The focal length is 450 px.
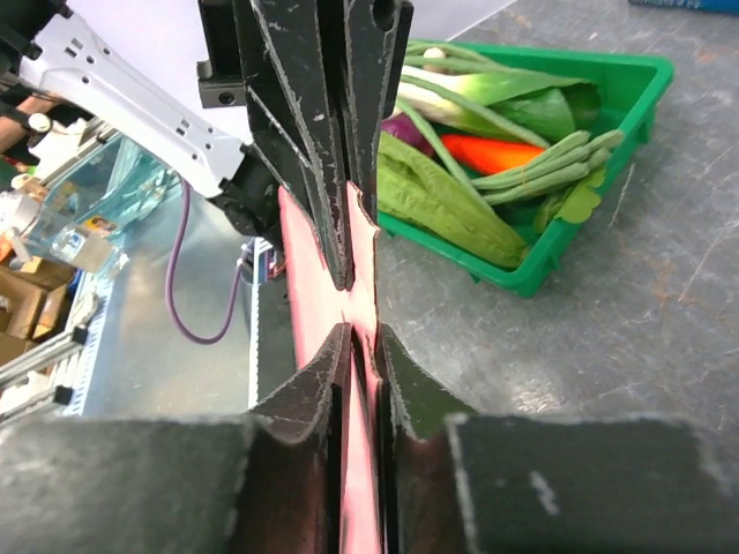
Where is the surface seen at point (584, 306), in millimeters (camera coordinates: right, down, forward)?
(186, 25, 384)

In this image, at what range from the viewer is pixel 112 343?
2.406ft

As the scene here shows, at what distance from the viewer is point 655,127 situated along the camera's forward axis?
0.426 metres

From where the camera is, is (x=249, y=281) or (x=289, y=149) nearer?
(x=289, y=149)

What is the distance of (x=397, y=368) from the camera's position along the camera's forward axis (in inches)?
4.06

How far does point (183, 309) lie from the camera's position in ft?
2.221

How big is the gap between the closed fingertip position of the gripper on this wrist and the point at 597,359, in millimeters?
285

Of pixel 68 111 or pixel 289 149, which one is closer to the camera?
pixel 289 149

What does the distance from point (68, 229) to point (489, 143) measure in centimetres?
71.9

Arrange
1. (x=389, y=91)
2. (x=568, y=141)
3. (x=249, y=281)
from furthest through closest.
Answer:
(x=249, y=281) > (x=568, y=141) > (x=389, y=91)

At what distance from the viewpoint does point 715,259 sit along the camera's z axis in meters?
0.350

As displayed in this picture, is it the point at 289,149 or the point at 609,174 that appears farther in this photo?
the point at 609,174

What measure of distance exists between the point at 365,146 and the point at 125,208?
2.856 ft

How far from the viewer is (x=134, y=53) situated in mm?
676

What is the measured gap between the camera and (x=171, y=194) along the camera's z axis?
2.861 ft

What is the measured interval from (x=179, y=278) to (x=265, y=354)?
0.874 feet

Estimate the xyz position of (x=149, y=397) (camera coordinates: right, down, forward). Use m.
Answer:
(-0.301, 0.166, 0.620)

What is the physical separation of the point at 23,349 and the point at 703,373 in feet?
9.135

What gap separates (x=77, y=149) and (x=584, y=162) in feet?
4.407

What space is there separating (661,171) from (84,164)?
3.811ft

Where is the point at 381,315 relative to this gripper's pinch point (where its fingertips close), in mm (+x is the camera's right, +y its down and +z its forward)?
(18, 23, 340)

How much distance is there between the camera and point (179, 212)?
82.2 centimetres

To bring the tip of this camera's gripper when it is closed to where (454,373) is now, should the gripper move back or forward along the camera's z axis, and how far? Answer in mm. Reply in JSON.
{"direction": "forward", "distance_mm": 267}

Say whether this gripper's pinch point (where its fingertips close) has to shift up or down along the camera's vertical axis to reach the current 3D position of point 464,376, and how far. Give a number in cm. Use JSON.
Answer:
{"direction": "down", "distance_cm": 7.2}

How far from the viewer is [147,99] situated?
1.430 feet

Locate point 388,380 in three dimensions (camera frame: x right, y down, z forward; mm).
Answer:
(5, 22, 98)

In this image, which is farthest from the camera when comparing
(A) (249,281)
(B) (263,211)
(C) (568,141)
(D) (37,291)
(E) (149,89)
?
(D) (37,291)
